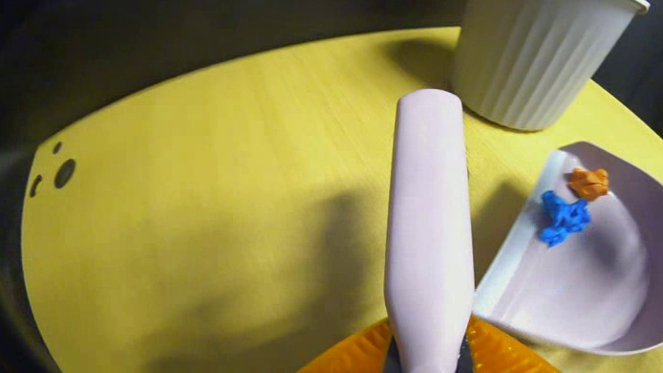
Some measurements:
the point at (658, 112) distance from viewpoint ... 48.6 centimetres
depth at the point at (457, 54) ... 30.7 centimetres
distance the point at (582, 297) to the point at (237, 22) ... 50.2 centimetres
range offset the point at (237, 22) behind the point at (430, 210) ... 21.8 centimetres
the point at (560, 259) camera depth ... 19.4 centimetres
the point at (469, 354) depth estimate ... 9.1 centimetres
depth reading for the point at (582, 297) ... 17.2 centimetres
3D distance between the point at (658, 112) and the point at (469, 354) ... 104.0 centimetres
